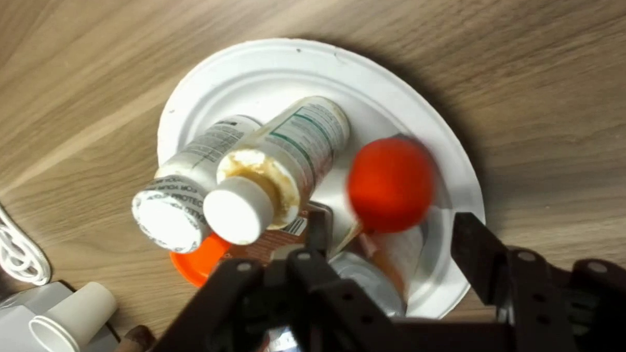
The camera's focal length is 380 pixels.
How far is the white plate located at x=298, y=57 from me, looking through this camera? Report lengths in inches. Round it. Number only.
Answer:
7
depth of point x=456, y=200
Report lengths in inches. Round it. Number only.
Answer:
8
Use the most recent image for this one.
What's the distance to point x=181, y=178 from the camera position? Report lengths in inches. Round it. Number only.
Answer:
7
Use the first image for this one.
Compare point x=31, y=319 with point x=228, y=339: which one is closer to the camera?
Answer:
point x=228, y=339
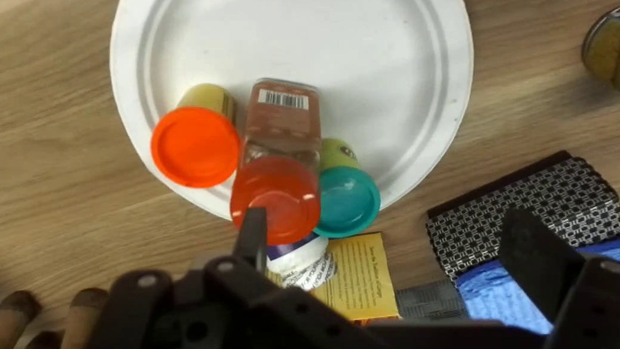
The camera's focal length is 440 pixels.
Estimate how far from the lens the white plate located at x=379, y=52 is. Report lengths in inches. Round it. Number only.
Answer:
11
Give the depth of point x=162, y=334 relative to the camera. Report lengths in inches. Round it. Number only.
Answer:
4
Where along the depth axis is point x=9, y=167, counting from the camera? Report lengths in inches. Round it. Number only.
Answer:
13
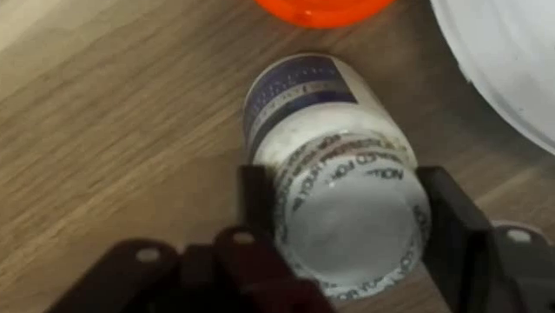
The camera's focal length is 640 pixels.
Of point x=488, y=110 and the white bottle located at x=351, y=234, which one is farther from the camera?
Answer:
point x=488, y=110
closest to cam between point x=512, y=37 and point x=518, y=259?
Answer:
point x=518, y=259
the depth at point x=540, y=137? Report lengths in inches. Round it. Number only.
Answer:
9
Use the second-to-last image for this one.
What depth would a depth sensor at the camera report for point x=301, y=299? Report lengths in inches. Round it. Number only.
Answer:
4
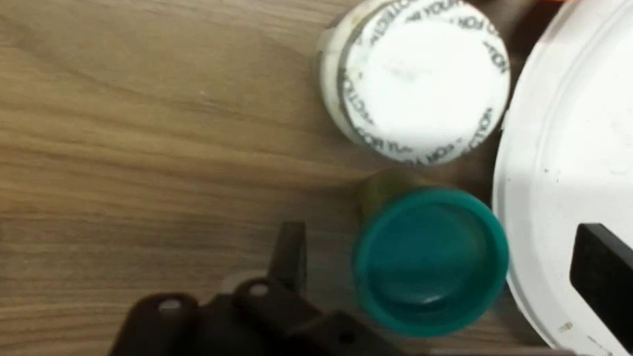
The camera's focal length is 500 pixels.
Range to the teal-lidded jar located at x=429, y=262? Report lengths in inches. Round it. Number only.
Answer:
6
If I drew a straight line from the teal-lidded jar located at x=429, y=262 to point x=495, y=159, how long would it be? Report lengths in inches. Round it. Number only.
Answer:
3
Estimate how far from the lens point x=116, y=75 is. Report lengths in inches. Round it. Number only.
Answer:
7
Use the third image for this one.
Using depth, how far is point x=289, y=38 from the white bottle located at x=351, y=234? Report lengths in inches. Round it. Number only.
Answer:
4
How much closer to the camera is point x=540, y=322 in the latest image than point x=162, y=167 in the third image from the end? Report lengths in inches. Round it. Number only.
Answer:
2
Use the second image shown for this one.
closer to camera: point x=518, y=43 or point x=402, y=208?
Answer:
point x=518, y=43
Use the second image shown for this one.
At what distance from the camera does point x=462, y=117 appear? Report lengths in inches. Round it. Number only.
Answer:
11
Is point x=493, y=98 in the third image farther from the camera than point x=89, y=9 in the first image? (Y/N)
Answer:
N
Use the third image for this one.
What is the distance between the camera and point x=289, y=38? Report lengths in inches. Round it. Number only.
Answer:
9
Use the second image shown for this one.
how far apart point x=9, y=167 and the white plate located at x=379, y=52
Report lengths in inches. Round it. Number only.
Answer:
11
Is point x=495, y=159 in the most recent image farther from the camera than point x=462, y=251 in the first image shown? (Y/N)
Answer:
Y
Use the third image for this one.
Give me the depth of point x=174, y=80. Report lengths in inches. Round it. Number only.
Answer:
9
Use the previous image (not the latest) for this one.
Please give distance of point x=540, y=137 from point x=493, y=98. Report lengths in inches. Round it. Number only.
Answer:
1
